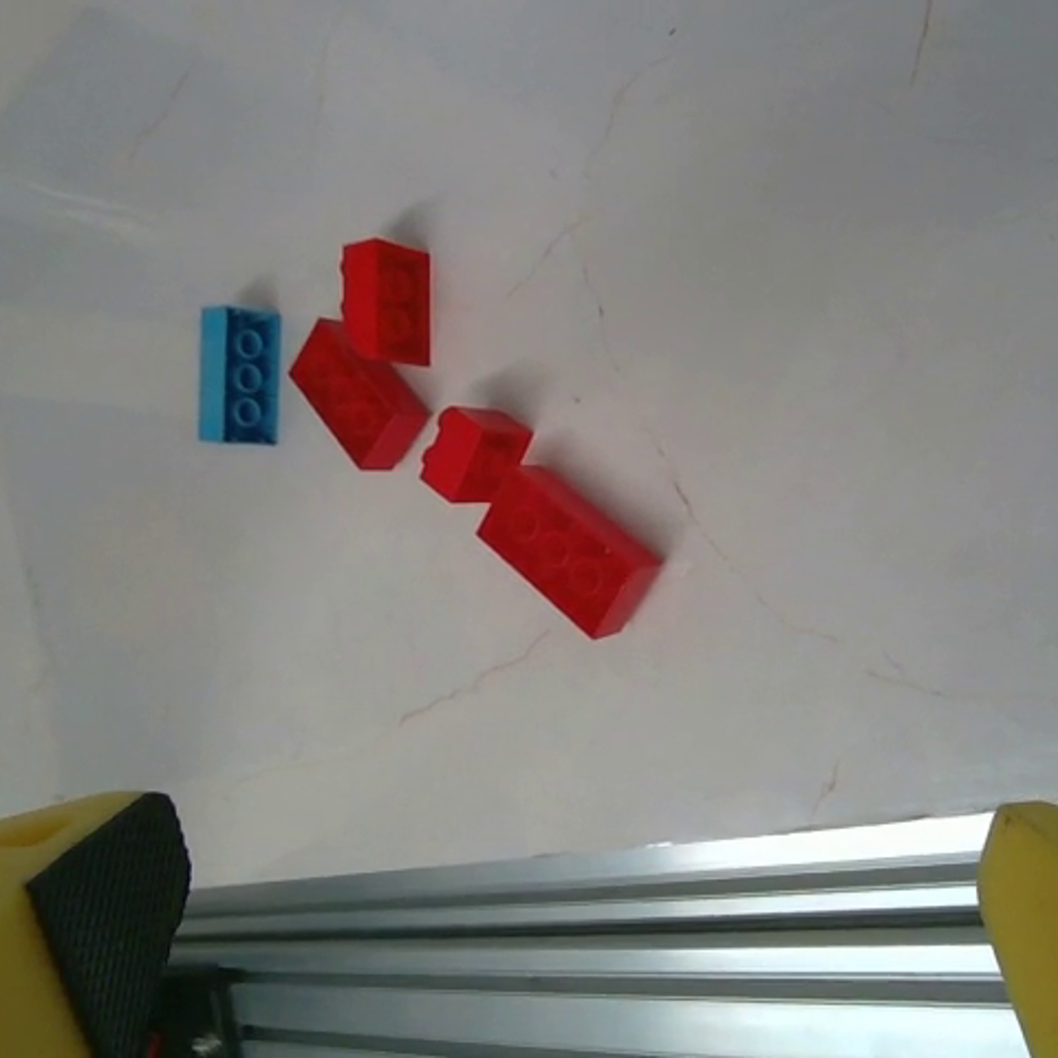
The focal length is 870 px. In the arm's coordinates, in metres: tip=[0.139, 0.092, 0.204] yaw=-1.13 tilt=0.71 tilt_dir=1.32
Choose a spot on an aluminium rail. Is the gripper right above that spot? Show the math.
Aluminium rail: at (596, 981)
Spot straight below the gripper: (938, 620)
Gap right in the image ≈ -0.123 m
Gap up in the image ≈ -0.153 m
Image right, in the arm's axes = (cos(yaw), sin(yaw)) = (cos(-1.13), sin(-1.13)) = (0.427, -0.904)
Image up, in the arm's axes = (-sin(yaw), cos(yaw)) = (0.904, 0.427)
Move = gap right * image right + gap up * image up = -0.123 * (0.427, -0.904) + (-0.153) * (0.904, 0.427) = (-0.191, 0.046) m
New position = tip + move = (0.139, 0.092) + (-0.191, 0.046) = (-0.052, 0.138) m
Distance to move = sqrt((-0.191)^2 + 0.046^2) = 0.196 m
Lined up (within 0.02 m)? 0.196 >= 0.02, so no
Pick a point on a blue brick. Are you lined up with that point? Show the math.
Blue brick: at (243, 378)
Spot straight below the gripper: (938, 620)
Gap right in the image ≈ -0.308 m
Gap up in the image ≈ 0.092 m
Image right, in the arm's axes = (cos(yaw), sin(yaw)) = (cos(-1.13), sin(-1.13)) = (0.427, -0.904)
Image up, in the arm's axes = (-sin(yaw), cos(yaw)) = (0.904, 0.427)
Move = gap right * image right + gap up * image up = -0.308 * (0.427, -0.904) + 0.092 * (0.904, 0.427) = (-0.048, 0.318) m
New position = tip + move = (0.139, 0.092) + (-0.048, 0.318) = (0.091, 0.410) m
Distance to move = sqrt((-0.048)^2 + 0.318^2) = 0.322 m
Lined up (within 0.02 m)? 0.322 >= 0.02, so no
